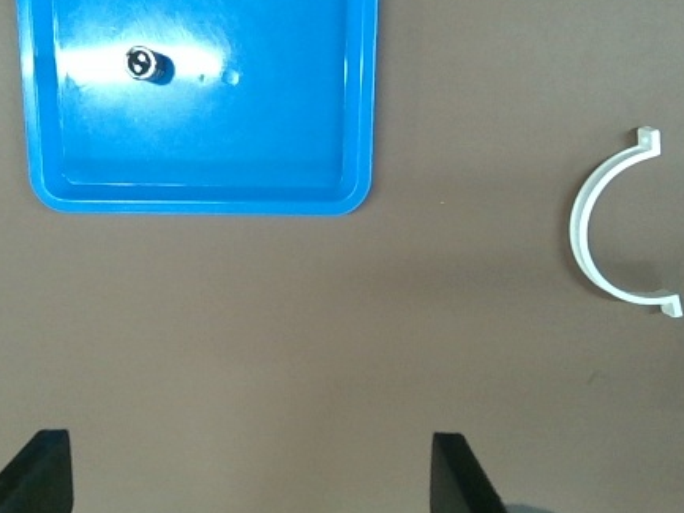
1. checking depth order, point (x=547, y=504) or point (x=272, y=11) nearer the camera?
point (x=272, y=11)
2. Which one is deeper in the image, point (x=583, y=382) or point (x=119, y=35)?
point (x=583, y=382)
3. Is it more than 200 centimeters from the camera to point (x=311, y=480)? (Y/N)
N
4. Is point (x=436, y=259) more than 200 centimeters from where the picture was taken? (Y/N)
N
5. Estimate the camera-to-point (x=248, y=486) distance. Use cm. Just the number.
69.4
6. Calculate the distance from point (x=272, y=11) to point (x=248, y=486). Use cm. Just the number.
51.2
